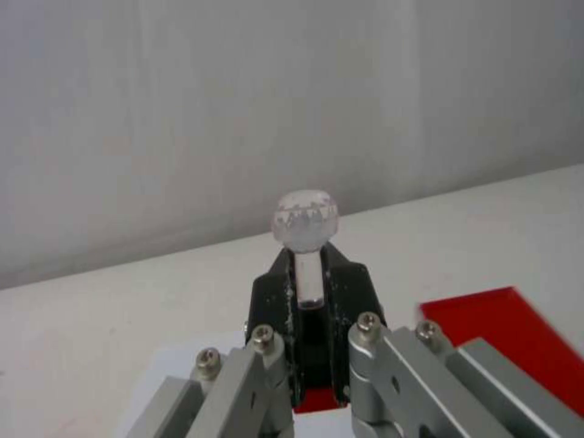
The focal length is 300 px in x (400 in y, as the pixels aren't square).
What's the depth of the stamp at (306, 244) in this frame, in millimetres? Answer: 115
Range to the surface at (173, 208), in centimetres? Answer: 51.1
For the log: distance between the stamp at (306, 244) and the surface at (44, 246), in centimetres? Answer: 62.5
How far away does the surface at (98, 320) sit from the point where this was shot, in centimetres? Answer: 36.6
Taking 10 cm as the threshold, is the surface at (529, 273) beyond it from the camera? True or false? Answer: True.
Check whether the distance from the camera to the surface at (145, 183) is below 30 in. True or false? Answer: True.
